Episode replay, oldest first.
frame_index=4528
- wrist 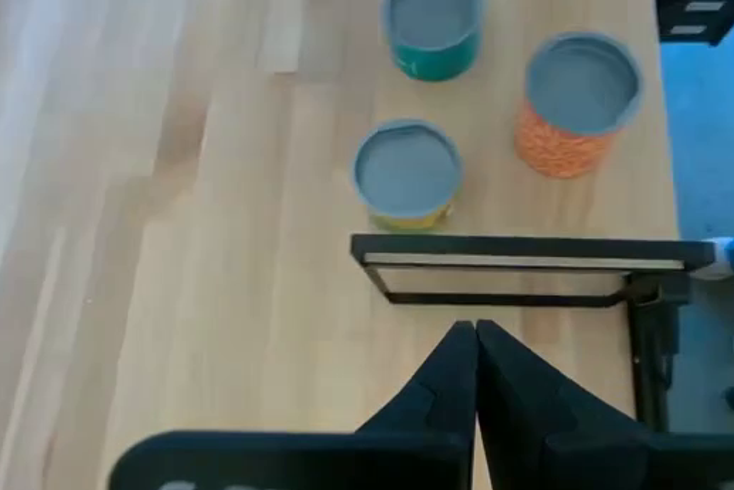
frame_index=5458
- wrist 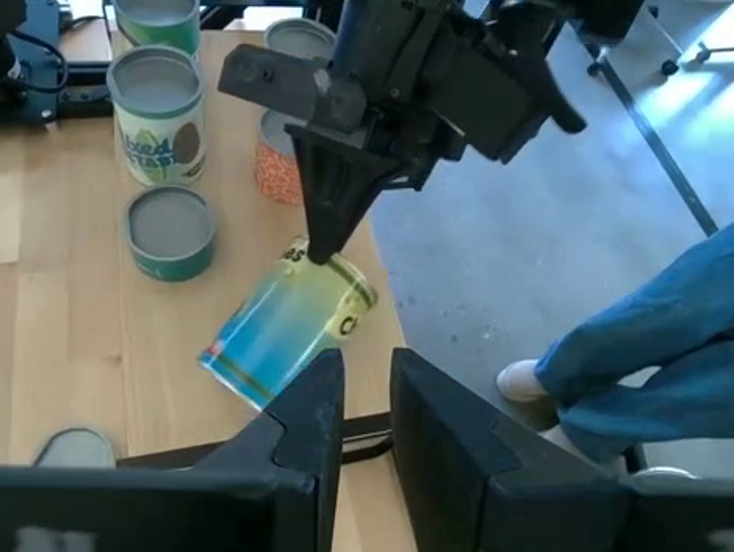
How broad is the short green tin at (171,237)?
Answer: 60 mm
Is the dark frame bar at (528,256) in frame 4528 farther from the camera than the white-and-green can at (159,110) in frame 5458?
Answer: nope
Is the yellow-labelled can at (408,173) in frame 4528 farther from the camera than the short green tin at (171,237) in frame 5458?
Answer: nope
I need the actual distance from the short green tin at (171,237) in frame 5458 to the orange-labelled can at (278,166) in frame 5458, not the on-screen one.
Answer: 96 mm
